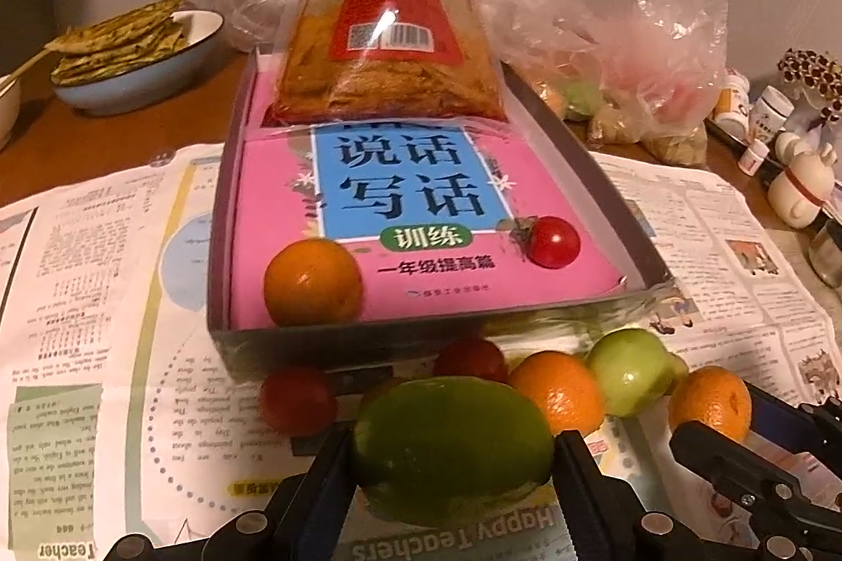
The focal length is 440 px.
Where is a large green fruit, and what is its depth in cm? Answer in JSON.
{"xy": [446, 452], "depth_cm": 10.0}
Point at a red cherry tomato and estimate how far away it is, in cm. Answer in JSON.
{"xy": [297, 401], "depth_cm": 15.4}
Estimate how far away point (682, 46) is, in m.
0.266
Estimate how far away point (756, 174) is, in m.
0.463
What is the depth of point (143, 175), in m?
0.229
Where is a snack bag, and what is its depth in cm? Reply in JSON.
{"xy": [388, 37], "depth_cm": 24.8}
